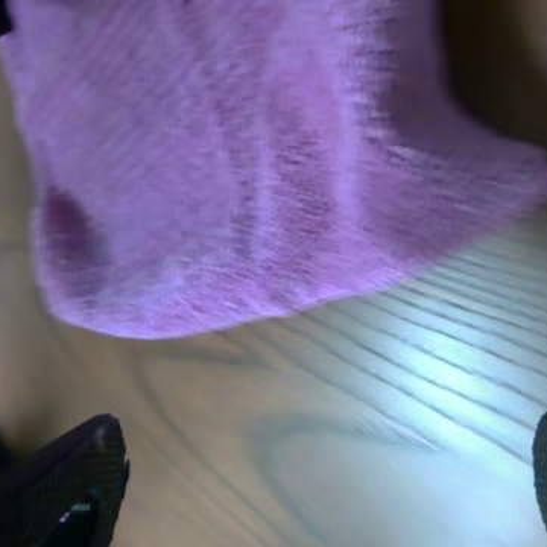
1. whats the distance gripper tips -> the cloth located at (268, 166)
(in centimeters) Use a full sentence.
The gap from the gripper tips to the cloth located at (268, 166) is around 11 centimeters.
